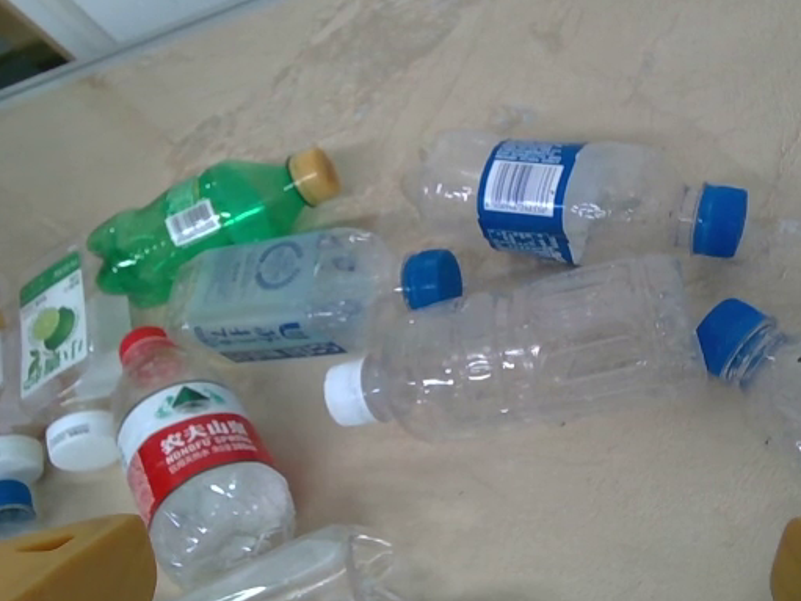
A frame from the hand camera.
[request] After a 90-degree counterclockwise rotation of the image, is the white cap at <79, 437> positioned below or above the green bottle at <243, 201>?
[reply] Below
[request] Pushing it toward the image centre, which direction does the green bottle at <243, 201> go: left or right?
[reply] Right
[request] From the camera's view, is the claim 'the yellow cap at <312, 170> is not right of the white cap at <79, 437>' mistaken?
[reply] Yes
